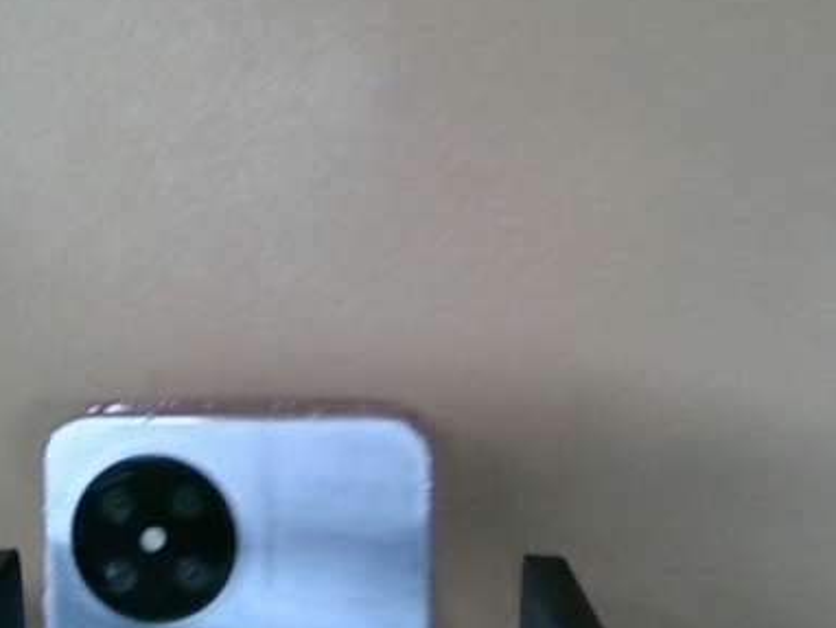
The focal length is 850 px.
To get my fingers lined up with the lilac-white phone @ (241, 602), which way and how far do I move sideways?
-> Left: 0.007 meters
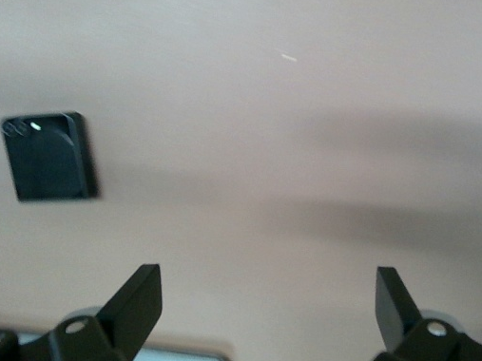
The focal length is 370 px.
To get my fingers lined up with the squarish phone @ (51, 159), which way and how far do I move sideways?
(a) right: 0.214 meters (b) left: 0.214 meters
-> (b) left: 0.214 meters
